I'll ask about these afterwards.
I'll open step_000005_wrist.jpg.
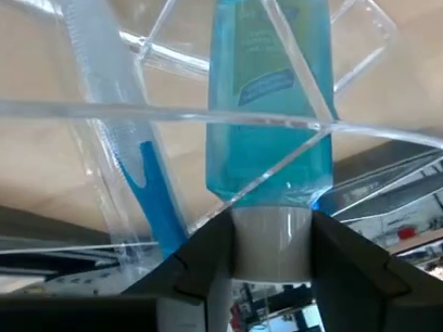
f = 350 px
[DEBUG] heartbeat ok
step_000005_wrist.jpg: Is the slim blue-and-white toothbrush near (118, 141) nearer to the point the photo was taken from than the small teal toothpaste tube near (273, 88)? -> no
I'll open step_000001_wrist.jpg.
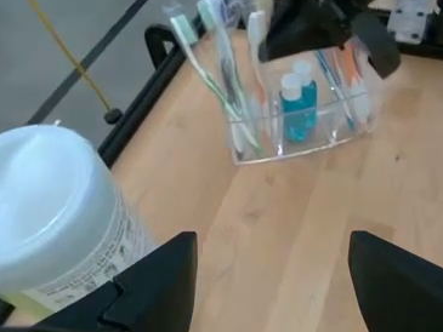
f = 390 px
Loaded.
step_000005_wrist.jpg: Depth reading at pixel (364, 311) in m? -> about 0.065 m
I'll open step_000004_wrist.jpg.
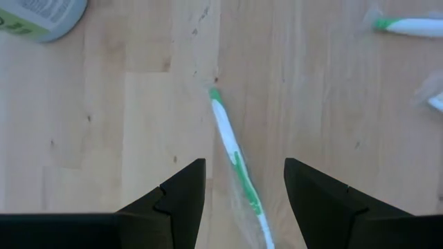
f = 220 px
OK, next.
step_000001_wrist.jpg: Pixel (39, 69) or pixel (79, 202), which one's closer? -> pixel (79, 202)
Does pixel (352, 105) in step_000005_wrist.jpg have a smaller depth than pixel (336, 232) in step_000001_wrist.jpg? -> yes
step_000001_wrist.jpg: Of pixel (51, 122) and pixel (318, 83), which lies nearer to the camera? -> pixel (318, 83)
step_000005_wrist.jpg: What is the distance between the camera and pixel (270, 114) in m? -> about 0.094 m
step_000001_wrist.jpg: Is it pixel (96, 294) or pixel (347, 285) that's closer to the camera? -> pixel (96, 294)
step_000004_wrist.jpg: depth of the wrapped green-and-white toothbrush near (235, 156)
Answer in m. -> about 0.198 m
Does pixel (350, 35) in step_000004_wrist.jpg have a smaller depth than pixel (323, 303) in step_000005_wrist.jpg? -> no
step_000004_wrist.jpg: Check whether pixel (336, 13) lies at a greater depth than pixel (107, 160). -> no
